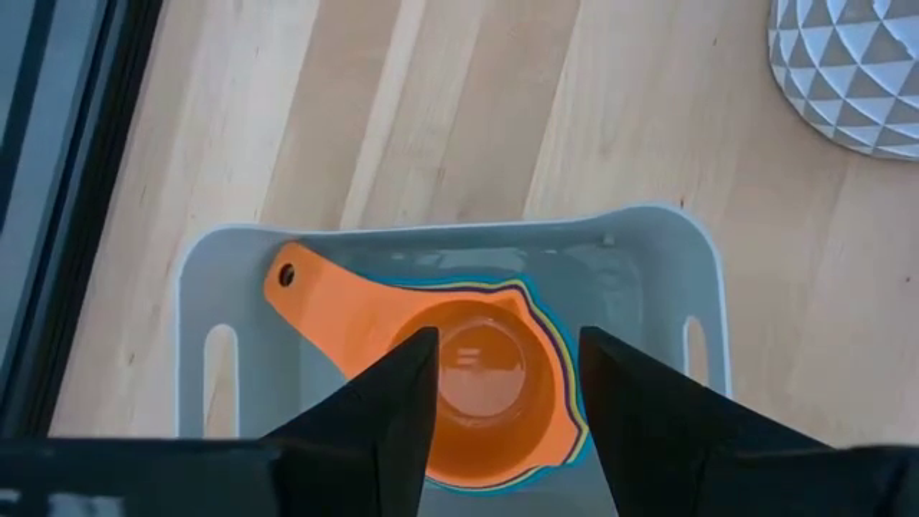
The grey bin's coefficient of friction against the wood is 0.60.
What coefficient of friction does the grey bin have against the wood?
The grey bin's coefficient of friction against the wood is 0.60.
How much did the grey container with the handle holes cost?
Can't tell from the photo.
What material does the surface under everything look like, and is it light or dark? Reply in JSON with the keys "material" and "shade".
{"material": "wood", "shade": "light"}
How should the jaws travel relative to themselves to get to the orange cup @ (474, 376)?
0.2 inches to the left, 1.8 inches down, 2.1 inches forward
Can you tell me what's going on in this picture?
Two dark gripper fingers reach over a grey plastic bin holding a nested stack of colourful handled cups, with an orange one on top, on a light wooden surface beside a white pot-like object with a triangle pattern.
